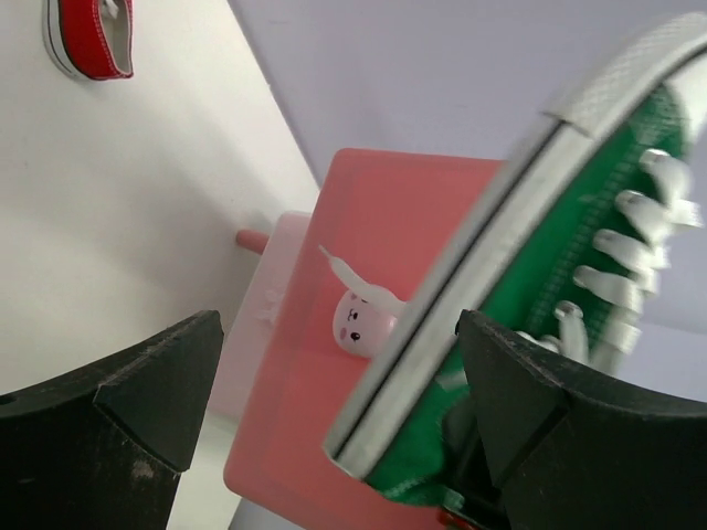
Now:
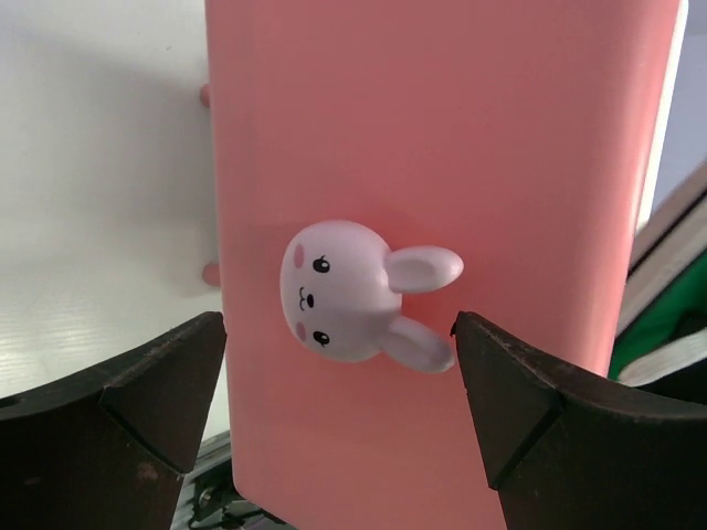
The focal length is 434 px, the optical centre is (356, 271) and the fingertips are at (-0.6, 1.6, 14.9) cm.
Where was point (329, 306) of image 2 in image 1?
[365, 320]
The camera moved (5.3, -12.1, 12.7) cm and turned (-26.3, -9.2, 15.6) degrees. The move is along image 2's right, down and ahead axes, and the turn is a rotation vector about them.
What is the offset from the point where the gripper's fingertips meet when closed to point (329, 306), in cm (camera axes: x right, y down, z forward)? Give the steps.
In image 1: (365, 320)
Lens distortion: small
With the camera's turn undone = (365, 320) rotated by (26.3, 9.2, -15.6) degrees = (424, 100)
Disparity in y = 100 - 306 = -206 px
Pixels from centre = 100 - 271 = -171 px
Depth = (focal length × move down - pixels from centre × move ahead) / disparity = (434 × (-12.1) - (-171) × 12.7) / (-206) = (-5251.4 - (-2171.7)) / (-206) = -3079.7 / (-206) = 14.9 cm
Right of the camera = (x - centre x) × depth / focal length = (329 - 356) × 14.9 / 434 = -0.9 cm
Down from the camera = (y - centre y) × depth / focal length = (306 - 271) × 14.9 / 434 = 1.2 cm
Offset = (right, down, depth) - fingertips = (-0.9, 1.2, 14.9) - (-0.6, 1.6, 14.9) = (-0.3, -0.4, 0.0) cm
Between the fingers? yes
